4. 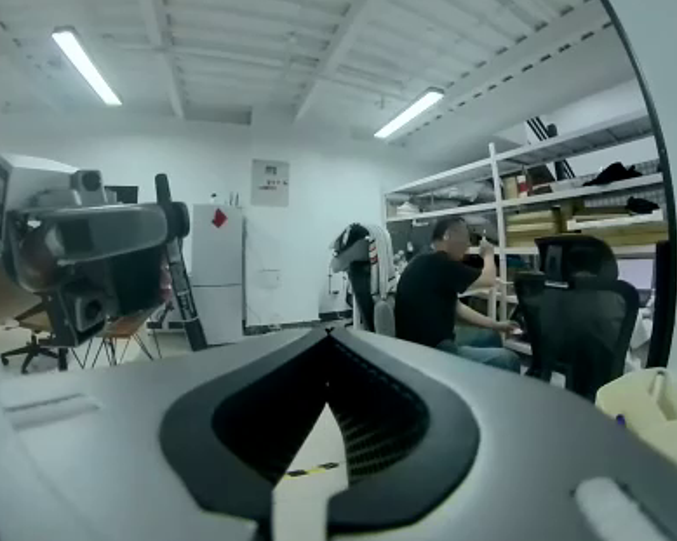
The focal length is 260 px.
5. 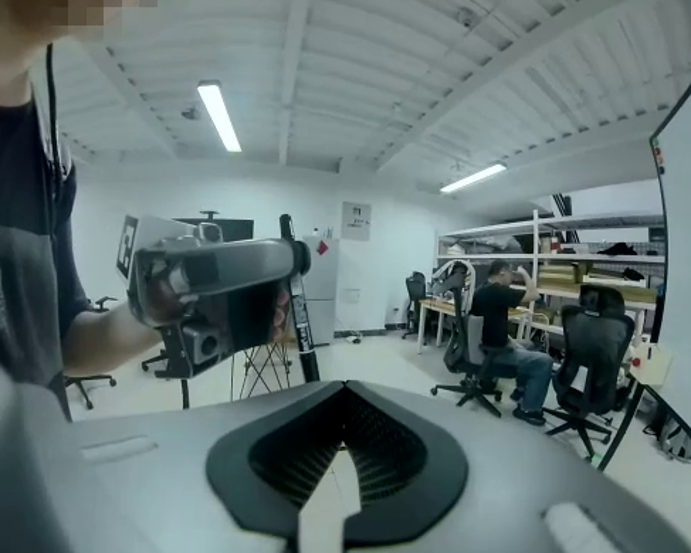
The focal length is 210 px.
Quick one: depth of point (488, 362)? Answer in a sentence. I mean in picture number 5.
The z-distance from the camera to point (488, 362) is 1.31 m.

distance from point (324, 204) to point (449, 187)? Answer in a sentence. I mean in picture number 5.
The straight-line distance between point (324, 204) and point (449, 187) is 1.89 m.

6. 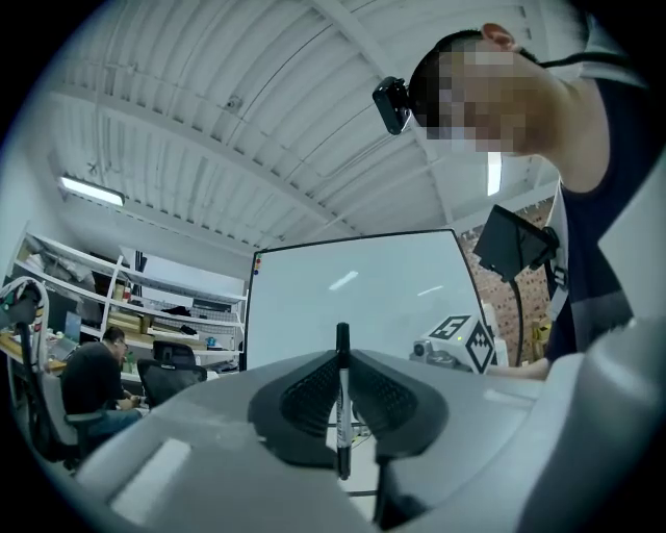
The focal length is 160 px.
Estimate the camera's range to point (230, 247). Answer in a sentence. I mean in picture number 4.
Point (230, 247) is at a depth of 2.59 m.

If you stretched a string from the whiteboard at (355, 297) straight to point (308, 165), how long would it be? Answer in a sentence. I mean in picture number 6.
The direct distance between the whiteboard at (355, 297) and point (308, 165) works out to 1.53 m.

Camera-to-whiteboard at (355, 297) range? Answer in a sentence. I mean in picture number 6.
The whiteboard at (355, 297) has a depth from the camera of 0.71 m.

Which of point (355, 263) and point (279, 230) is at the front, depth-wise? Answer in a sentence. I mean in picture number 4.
Between point (355, 263) and point (279, 230), the lens is nearest to point (355, 263).

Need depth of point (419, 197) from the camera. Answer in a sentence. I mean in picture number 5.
Seen from the camera, point (419, 197) lies at a depth of 3.62 m.

